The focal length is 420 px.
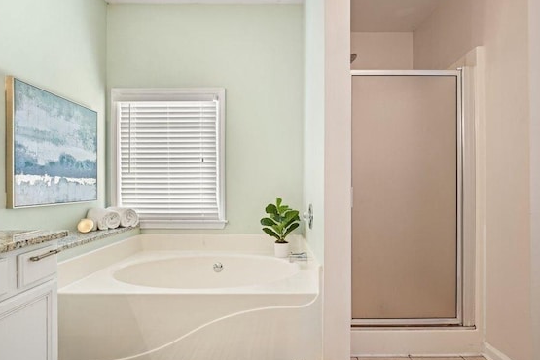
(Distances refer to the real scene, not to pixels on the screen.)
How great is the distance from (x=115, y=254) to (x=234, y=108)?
4.80ft

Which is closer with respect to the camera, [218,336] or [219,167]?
[218,336]

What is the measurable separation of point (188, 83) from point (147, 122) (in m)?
0.46

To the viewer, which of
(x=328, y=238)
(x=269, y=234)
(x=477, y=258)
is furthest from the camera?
(x=269, y=234)

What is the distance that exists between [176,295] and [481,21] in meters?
2.43

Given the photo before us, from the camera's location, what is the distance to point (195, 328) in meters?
2.26

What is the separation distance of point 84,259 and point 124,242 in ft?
1.87

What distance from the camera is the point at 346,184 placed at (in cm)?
218

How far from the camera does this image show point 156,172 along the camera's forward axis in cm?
349

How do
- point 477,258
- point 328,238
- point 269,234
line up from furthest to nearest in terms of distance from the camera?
1. point 269,234
2. point 477,258
3. point 328,238

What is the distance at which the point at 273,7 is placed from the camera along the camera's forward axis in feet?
11.5

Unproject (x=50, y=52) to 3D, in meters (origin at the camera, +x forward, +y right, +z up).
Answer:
(2.57, -1.32, 0.77)

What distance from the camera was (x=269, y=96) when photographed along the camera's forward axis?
3.51 m

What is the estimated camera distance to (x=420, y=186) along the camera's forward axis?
271cm

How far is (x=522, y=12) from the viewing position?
2149 mm

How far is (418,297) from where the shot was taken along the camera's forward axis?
2.70 meters

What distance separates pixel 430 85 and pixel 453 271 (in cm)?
121

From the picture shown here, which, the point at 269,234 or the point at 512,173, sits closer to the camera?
the point at 512,173

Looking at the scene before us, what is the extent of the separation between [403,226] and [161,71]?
2254 mm

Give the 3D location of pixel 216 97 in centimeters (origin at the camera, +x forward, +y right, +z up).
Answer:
(347, -44, 67)

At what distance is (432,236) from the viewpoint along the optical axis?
271 centimetres

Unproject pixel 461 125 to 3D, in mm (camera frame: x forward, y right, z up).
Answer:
(2685, 1218, 349)

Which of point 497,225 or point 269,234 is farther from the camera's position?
point 269,234
